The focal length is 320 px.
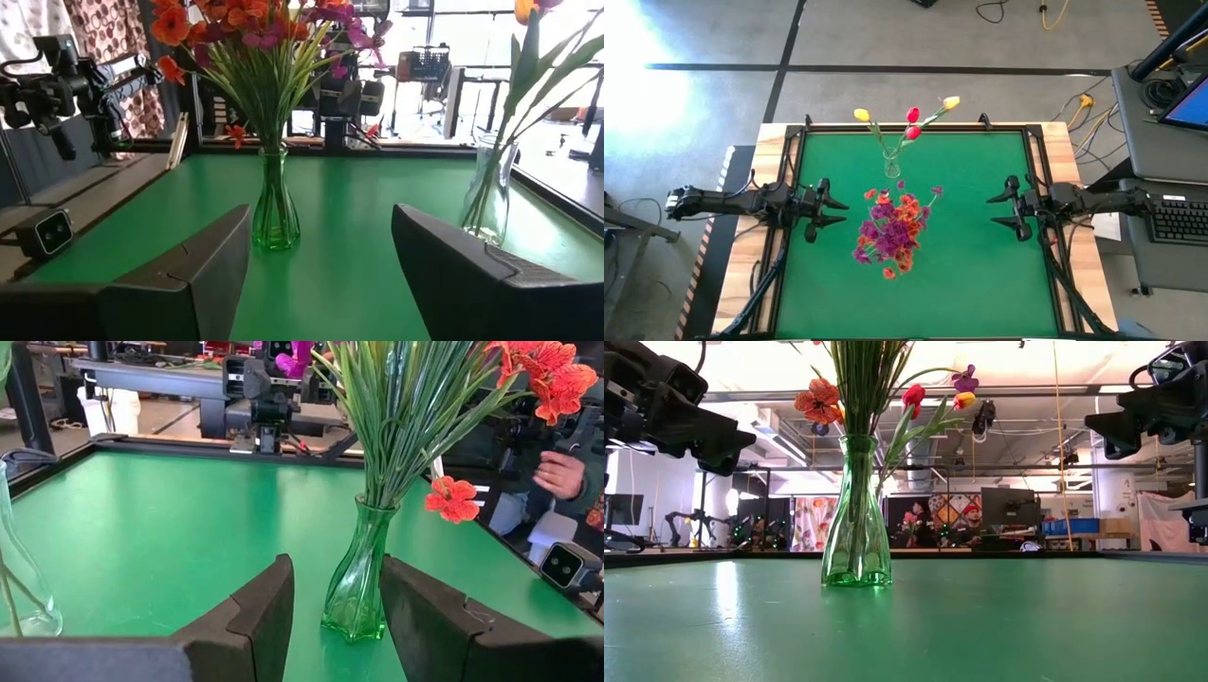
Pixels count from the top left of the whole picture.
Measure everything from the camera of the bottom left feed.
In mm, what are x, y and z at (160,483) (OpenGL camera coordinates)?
(-247, 50, -570)

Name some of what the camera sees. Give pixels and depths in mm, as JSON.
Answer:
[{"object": "green vase", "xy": [359, 570], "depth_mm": 264}]

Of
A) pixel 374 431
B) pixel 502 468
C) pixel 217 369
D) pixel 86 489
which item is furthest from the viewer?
pixel 217 369

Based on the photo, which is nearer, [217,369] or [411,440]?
[411,440]

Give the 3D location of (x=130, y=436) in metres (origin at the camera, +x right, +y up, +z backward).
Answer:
(-0.398, 0.173, -0.756)

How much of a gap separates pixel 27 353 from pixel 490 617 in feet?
8.46

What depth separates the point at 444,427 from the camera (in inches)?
8.68

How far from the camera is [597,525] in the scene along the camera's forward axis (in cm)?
211.0

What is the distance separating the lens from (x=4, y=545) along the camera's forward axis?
0.748ft

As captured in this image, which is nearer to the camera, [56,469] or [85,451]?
[56,469]

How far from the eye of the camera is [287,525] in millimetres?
476

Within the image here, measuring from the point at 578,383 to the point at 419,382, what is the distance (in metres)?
0.09

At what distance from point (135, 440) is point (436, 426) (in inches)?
28.05

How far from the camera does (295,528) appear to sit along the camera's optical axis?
18.33 inches

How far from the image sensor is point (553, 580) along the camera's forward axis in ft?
1.29

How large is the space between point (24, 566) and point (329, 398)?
1.555ft

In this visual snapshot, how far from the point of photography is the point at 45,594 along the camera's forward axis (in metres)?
0.27

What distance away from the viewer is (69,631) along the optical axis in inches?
10.66
